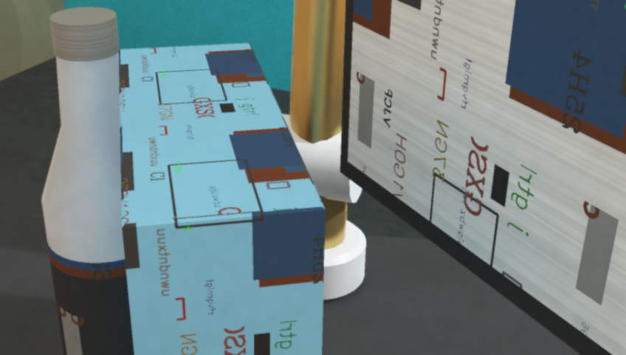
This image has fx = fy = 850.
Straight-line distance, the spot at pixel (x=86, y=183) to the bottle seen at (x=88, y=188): 0.002 meters.
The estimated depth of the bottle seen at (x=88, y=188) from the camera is 0.410 meters.
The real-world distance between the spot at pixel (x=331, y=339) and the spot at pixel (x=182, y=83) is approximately 0.265 meters.
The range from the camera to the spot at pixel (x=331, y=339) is 0.557 meters.
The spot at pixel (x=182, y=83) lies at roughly 0.343 meters from the camera.
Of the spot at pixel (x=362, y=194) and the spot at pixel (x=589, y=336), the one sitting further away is the spot at pixel (x=362, y=194).
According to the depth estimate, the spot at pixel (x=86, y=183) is 0.410 meters from the camera.
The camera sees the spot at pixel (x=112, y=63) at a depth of 0.401 meters.
